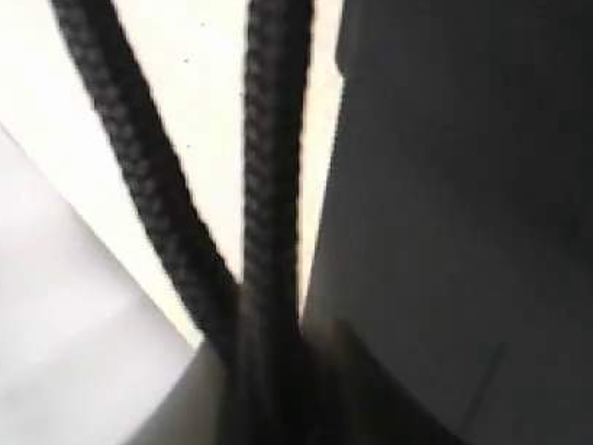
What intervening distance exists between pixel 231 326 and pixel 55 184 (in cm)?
43.1

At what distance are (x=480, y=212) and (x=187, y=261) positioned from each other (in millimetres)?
95

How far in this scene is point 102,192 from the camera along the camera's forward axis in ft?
1.477

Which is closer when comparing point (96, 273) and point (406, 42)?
point (406, 42)

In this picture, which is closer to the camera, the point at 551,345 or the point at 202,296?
the point at 202,296

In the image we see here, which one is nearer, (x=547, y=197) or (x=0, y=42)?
(x=547, y=197)

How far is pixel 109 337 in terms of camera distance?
46.6 cm

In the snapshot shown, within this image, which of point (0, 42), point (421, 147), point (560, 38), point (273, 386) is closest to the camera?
point (273, 386)

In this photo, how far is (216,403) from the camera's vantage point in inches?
3.64

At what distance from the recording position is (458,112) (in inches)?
6.29

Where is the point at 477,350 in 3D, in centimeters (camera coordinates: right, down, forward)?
(4.9, 3.4, 19.4)

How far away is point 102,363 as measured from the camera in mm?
457

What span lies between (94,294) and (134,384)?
6.6 centimetres

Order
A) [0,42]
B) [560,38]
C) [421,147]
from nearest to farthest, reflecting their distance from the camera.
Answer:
[560,38] < [421,147] < [0,42]

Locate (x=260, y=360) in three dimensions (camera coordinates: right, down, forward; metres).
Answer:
(-0.005, 0.018, 0.095)

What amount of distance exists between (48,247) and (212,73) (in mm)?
231

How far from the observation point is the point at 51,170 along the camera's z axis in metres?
0.490

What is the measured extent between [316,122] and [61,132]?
234 mm

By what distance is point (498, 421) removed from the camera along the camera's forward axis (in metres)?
0.202

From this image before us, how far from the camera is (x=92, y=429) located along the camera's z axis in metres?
0.437

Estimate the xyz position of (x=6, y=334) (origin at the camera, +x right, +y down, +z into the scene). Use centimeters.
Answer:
(-18.2, 7.0, 44.6)

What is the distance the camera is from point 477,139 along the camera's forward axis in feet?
0.525

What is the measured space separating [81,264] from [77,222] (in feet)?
0.105
